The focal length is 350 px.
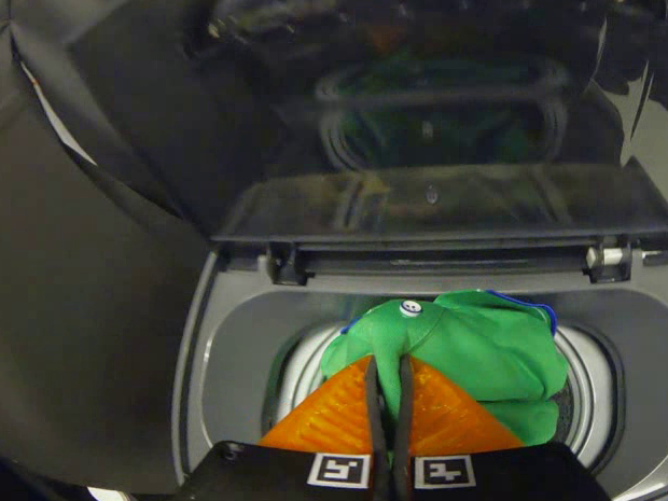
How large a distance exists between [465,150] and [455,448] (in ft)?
0.468

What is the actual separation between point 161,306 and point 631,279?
1.285ft

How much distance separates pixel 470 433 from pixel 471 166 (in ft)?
0.449

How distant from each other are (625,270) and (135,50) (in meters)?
0.311

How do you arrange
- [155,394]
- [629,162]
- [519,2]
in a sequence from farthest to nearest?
[155,394], [629,162], [519,2]

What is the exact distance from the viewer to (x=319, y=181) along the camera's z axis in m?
0.196

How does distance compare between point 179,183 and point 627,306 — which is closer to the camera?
point 627,306

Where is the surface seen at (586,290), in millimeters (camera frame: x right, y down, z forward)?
(145, 31, 167)

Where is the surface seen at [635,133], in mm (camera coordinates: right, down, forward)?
(140, -62, 112)

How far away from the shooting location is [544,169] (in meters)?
0.149

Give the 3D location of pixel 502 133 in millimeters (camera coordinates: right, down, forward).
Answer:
(75, -61, 138)

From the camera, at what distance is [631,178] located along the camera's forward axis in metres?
0.134

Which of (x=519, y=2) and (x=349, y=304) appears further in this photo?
(x=349, y=304)

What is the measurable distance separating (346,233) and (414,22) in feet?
0.508

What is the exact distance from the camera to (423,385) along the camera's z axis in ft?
0.380

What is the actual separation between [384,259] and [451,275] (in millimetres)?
48

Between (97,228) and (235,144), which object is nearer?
(235,144)

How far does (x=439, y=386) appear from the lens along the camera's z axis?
0.113m

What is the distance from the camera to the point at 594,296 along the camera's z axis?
16.9 centimetres

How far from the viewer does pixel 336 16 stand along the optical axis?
108 millimetres

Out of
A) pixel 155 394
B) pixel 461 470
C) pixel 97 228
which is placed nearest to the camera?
pixel 461 470

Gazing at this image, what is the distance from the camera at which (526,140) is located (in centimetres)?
13.7

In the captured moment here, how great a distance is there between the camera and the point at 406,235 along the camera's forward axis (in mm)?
218
